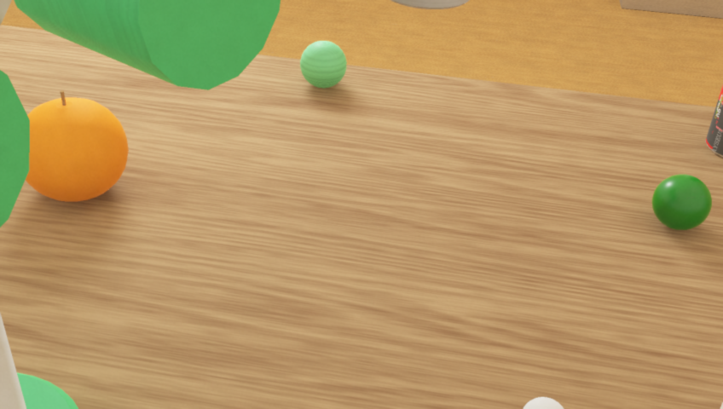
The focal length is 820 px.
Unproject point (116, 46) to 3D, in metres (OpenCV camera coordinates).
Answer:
(-0.099, -0.064, 0.328)

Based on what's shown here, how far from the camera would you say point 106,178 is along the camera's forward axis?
22.25 inches

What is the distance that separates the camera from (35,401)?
38.4 cm

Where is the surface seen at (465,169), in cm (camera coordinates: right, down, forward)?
(8.2, -2.8, 64.5)

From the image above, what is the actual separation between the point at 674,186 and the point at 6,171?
44.7 cm

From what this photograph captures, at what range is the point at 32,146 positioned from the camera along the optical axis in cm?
54.4

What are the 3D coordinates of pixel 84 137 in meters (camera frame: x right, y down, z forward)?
(-0.185, -0.045, 0.547)

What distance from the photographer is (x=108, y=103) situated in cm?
71.5

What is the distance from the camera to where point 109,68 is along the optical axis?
0.774 meters

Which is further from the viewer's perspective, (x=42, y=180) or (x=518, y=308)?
(x=42, y=180)

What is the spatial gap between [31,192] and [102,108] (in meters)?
0.086

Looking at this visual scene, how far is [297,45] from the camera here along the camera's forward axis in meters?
2.497

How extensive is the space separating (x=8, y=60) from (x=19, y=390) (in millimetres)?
516

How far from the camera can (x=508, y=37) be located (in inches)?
103.19

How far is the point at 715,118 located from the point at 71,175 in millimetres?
504

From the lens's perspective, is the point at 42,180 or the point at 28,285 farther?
the point at 42,180

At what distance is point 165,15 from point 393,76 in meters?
0.484

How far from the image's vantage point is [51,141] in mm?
541

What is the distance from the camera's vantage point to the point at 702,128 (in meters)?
0.720

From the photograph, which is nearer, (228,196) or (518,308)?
(518,308)

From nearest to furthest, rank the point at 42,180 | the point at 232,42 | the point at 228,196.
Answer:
the point at 232,42 → the point at 42,180 → the point at 228,196

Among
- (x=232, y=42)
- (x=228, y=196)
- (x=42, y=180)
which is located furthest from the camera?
(x=228, y=196)
